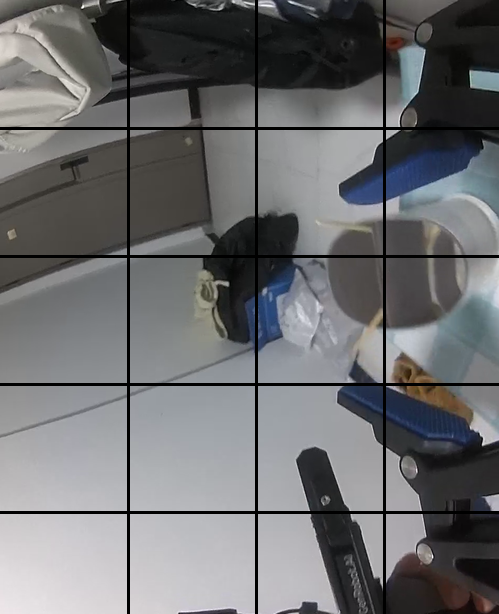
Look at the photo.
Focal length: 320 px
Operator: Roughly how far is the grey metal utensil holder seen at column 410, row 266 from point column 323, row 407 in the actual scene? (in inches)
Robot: 40.9 inches
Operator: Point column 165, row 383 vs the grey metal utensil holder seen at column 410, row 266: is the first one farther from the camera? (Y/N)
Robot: Y
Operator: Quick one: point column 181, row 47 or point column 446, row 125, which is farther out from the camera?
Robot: point column 181, row 47
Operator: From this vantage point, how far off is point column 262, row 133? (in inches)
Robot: 56.0 inches
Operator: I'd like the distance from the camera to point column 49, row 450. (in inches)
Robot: 42.3 inches
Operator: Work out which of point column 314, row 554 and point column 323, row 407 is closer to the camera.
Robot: point column 314, row 554
